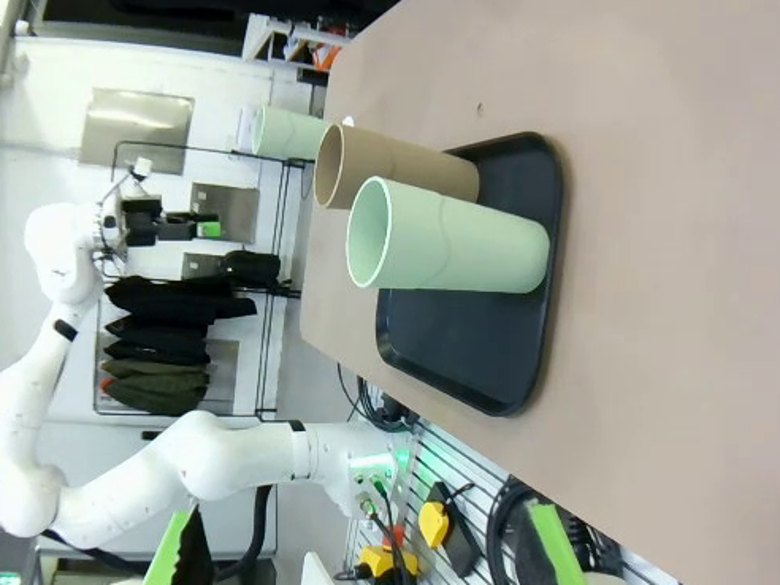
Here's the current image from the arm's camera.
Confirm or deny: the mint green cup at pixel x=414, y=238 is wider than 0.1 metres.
no
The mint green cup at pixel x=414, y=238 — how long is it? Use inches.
6.8 inches
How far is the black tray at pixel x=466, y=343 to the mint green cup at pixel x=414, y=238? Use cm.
21.0 centimetres
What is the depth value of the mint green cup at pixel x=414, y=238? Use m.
0.410 metres
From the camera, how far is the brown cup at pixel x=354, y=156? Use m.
0.508 metres
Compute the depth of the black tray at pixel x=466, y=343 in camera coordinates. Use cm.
59.3 centimetres
